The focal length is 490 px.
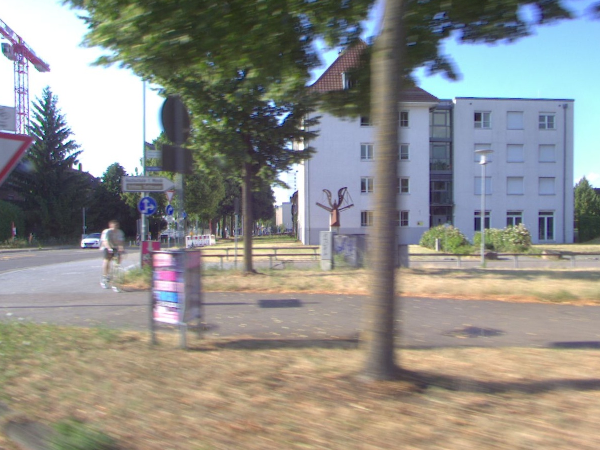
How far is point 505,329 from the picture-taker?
23.0 ft

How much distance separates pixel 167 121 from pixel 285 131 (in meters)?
8.89

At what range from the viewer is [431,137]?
41.7m

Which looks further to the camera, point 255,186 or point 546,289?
point 255,186

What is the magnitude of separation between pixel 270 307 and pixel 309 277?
5044mm

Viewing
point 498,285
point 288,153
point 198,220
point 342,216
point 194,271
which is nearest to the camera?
point 194,271

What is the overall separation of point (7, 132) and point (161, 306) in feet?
9.70

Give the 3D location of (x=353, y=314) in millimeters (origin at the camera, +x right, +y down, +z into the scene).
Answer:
(947, 1494, 8442)

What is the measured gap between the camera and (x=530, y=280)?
12228 mm

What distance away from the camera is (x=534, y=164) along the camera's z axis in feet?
135

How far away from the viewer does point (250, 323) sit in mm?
7976

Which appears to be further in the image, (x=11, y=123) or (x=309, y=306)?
(x=309, y=306)

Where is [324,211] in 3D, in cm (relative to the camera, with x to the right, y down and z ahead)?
(214, -110, 4083)

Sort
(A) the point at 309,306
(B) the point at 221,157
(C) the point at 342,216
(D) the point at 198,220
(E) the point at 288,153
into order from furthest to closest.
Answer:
(D) the point at 198,220
(C) the point at 342,216
(B) the point at 221,157
(E) the point at 288,153
(A) the point at 309,306

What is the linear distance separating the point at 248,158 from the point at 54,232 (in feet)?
181

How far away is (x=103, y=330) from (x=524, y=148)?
1639 inches

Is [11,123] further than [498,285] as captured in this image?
No

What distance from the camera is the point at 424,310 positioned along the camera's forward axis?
8.74m

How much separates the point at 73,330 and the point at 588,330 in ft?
24.1

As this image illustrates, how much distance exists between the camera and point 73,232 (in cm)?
6145

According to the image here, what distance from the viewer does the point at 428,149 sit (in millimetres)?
41054

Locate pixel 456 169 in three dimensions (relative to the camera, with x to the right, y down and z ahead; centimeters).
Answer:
(1340, -458, 4111)

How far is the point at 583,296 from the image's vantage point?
30.1 feet
